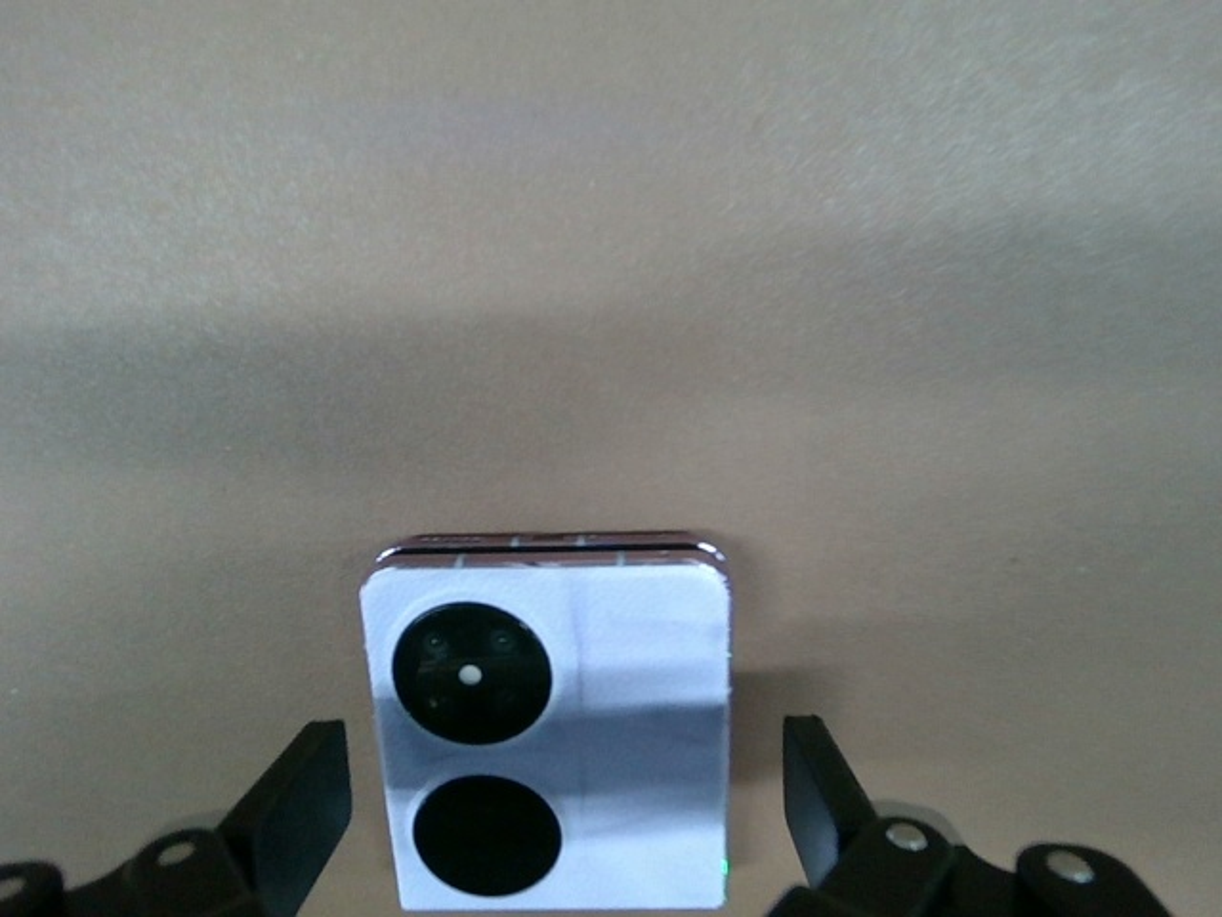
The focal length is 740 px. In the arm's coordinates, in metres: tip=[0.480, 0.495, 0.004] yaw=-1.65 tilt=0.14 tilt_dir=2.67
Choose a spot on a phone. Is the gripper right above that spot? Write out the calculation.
Phone: pixel (548, 736)
Where the gripper would land: (566, 730)
Offset right in the image ≈ -0.002 m
Offset up in the image ≈ 0.009 m
Image right, in the arm's axes = (cos(yaw), sin(yaw)) = (cos(-1.65), sin(-1.65)) = (-0.079, -0.997)
Image up, in the arm's axes = (-sin(yaw), cos(yaw)) = (0.997, -0.079)
Move = offset right × image right + offset up × image up = -0.002 × (-0.079, -0.997) + 0.009 × (0.997, -0.079) = (0.009, 0.001) m
Target = tip + move = (0.480, 0.495) + (0.009, 0.001) = (0.489, 0.496) m
Length of the move = √(0.009² + 0.001²) = 0.009 m
Lined up (within 0.02 m)? 0.009 < 0.02, so yes
